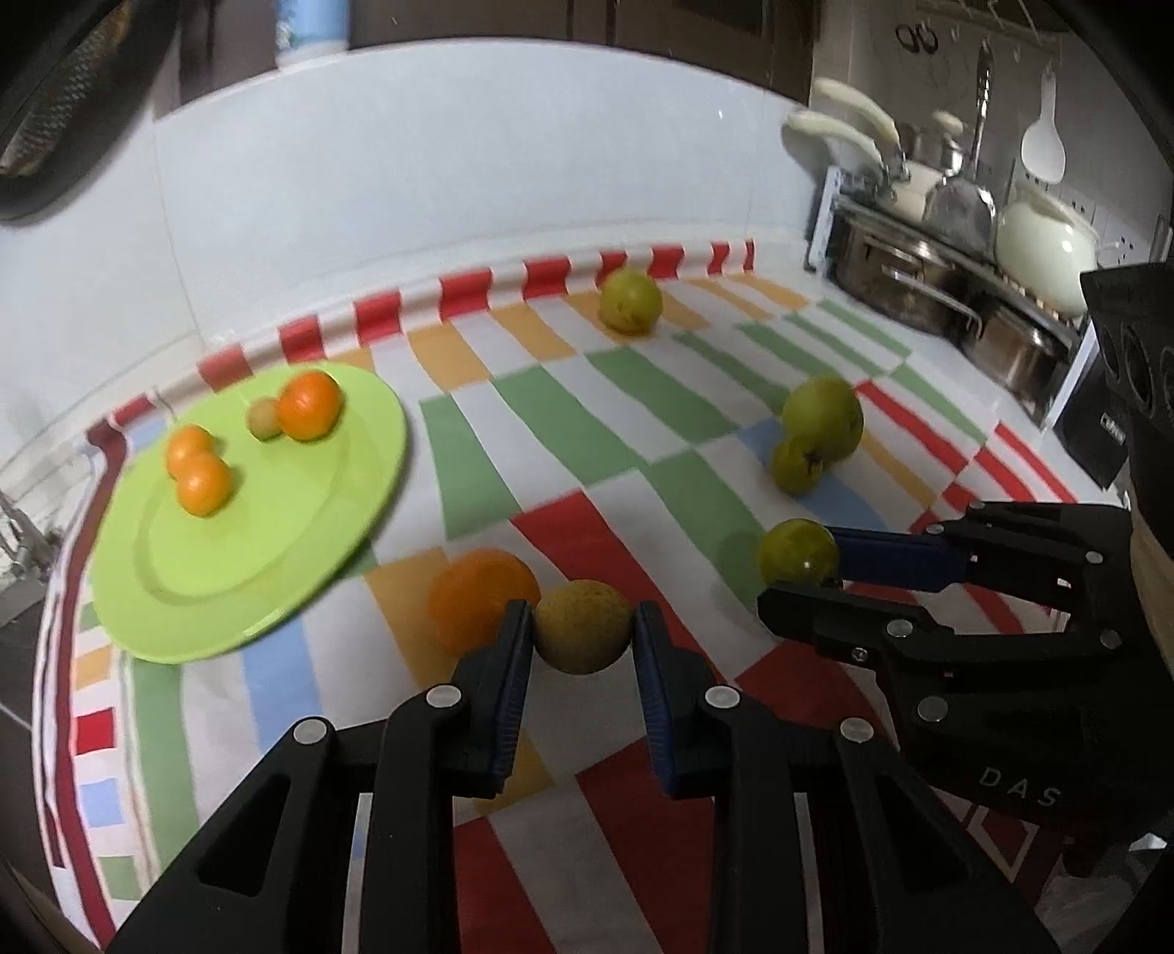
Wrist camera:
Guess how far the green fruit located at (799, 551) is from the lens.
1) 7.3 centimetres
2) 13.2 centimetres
2) 13.2 centimetres
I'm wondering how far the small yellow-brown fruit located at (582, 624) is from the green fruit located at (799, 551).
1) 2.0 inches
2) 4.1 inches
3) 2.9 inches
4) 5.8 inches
3) 2.9 inches
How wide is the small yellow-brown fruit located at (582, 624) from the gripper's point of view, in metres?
0.026 metres
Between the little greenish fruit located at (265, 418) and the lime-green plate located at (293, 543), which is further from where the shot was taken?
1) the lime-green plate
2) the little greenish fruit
2) the little greenish fruit
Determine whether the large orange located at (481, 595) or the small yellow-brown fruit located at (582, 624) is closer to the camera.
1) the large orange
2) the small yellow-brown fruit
2) the small yellow-brown fruit
